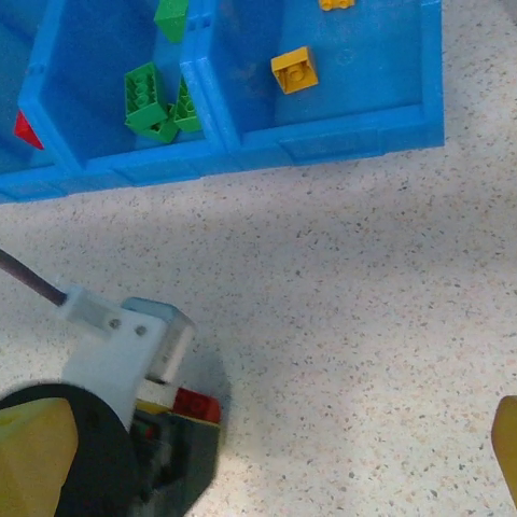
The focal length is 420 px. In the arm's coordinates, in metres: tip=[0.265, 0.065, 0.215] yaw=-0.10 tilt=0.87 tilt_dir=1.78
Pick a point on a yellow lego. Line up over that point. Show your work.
Yellow lego: pixel (292, 67)
Spot straight below the gripper: (391, 417)
Error right in the image ≈ -0.050 m
Error up in the image ≈ 0.277 m
Image right, in the arm's axes = (cos(yaw), sin(yaw)) = (cos(-0.10), sin(-0.10)) = (0.995, -0.100)
Image up, in the arm's axes = (-sin(yaw), cos(yaw)) = (0.100, 0.995)
Move = error right × image right + error up × image up = -0.050 × (0.995, -0.100) + 0.277 × (0.100, 0.995) = (-0.022, 0.281) m
New position = tip + move = (0.265, 0.065) + (-0.022, 0.281) = (0.243, 0.346) m
Length of the move = √((-0.022)² + 0.281²) = 0.282 m
Lined up to begin with (within 0.02 m)? 0.282 ≥ 0.02, so no
